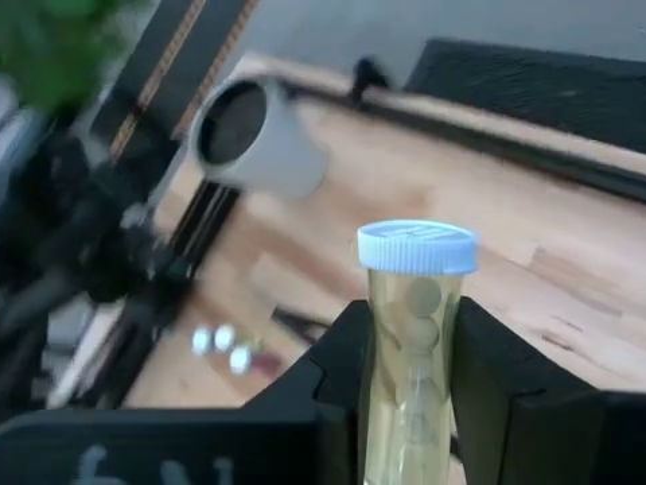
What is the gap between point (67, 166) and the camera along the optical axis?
0.50 m

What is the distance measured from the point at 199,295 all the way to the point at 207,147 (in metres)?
0.23

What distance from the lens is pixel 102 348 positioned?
0.73 metres

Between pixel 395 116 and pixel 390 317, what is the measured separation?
48.8cm

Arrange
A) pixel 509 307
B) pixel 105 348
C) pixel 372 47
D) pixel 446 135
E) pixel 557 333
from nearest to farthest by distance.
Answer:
pixel 557 333
pixel 509 307
pixel 446 135
pixel 105 348
pixel 372 47

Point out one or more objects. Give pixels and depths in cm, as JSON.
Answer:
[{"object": "bottle", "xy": [416, 342], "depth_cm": 9.1}]

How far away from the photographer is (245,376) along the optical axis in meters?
0.57

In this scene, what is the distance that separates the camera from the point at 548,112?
69.7 cm

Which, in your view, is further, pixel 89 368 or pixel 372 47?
pixel 372 47

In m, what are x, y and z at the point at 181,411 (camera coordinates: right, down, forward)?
(-0.012, 0.014, 0.037)

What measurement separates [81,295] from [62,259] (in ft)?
0.28

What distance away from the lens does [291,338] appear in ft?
1.80

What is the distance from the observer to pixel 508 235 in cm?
43.4

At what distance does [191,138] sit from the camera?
0.55m

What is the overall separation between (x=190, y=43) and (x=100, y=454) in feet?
9.83

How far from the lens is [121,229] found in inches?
25.17

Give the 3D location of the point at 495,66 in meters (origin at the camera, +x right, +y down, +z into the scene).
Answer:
(0.318, -0.322, 0.778)

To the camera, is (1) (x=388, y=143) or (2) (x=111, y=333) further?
(2) (x=111, y=333)
